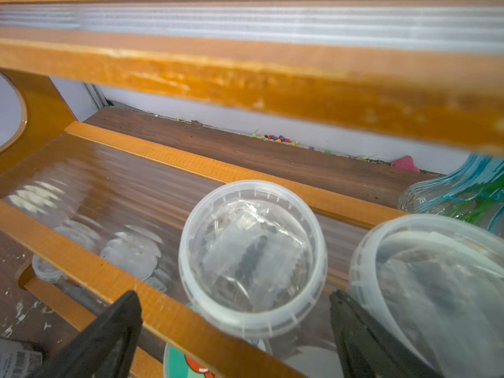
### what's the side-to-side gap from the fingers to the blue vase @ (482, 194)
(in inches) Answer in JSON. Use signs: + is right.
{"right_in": 10.4}

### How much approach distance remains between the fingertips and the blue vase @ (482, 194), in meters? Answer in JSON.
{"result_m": 0.136}

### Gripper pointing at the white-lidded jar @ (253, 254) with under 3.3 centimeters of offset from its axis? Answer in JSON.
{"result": true}

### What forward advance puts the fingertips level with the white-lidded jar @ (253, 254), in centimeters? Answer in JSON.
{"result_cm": 1.1}

